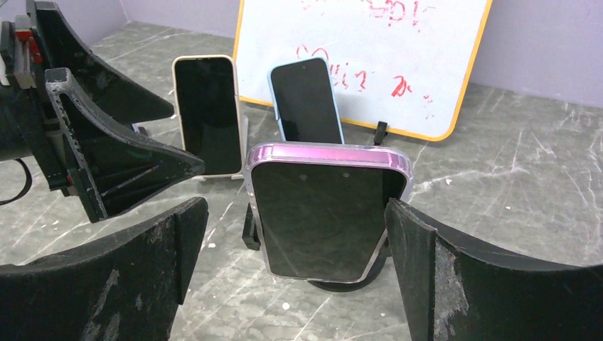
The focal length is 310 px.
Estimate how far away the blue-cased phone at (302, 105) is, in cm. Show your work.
Real span ~ 7.5 cm
Edges: (275, 111), (335, 99)
Span in pixels = sqrt((335 - 275)**2 + (111 - 99)**2) = 61 px
Depth = focal length * real span / span in pixels = 310 * 7.5 / 61 = 38.1 cm
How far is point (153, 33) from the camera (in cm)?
71.0
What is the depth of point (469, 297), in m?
0.073
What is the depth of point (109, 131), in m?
0.177
